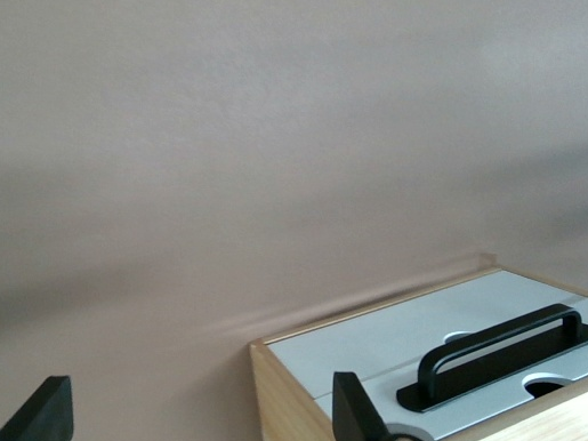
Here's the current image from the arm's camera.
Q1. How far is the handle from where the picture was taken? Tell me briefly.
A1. About 34.8 cm.

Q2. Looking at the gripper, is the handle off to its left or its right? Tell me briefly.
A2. Right, I think.

